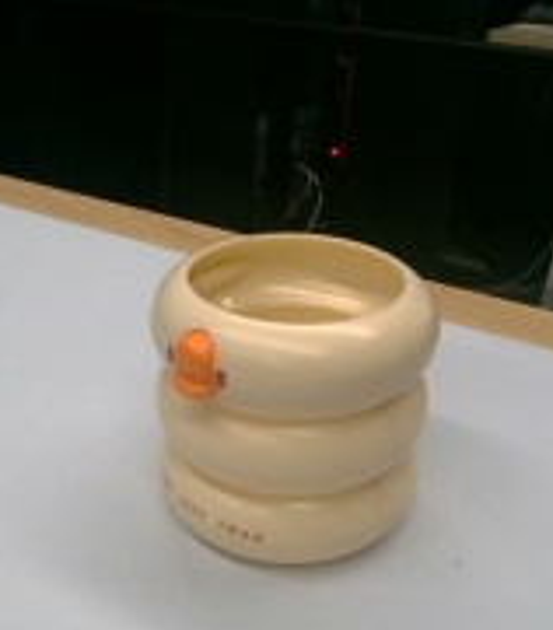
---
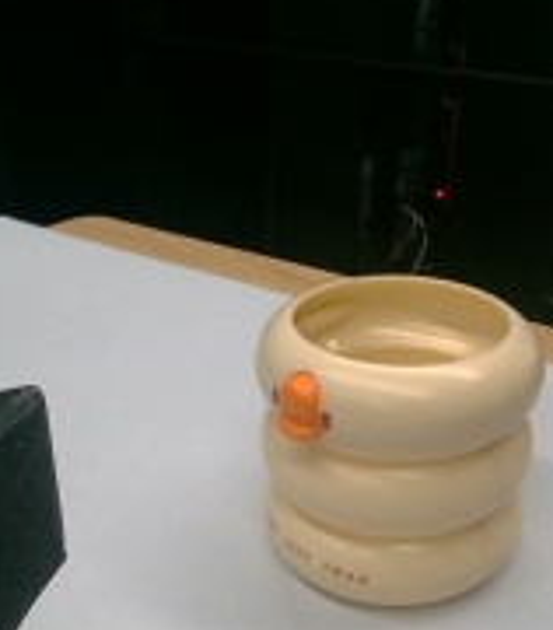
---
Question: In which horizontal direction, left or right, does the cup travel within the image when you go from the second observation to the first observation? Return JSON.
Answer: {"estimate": "left"}

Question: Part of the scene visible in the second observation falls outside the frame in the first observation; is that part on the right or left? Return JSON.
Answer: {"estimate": "left"}

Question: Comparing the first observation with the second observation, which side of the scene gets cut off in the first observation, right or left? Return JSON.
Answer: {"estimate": "left"}

